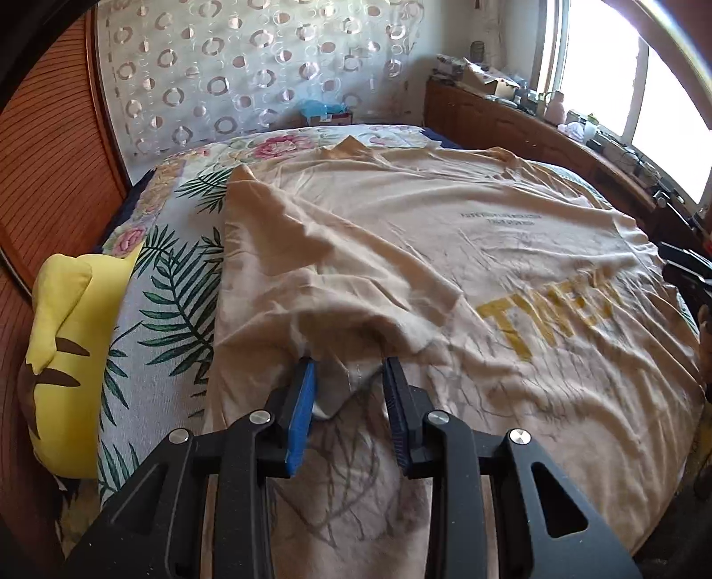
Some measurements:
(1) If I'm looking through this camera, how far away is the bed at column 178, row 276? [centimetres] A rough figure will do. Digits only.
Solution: 17
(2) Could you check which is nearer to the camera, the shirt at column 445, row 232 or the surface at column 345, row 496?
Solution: surface at column 345, row 496
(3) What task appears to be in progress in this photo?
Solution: A garment appears to be in the process of being folded.
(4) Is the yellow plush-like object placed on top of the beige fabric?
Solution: No, it is not.
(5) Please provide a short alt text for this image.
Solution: Black gripper jaws reach toward a beige garment spread over a floral-patterned surface in a room.
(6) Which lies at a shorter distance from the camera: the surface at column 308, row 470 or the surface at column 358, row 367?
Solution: surface at column 308, row 470
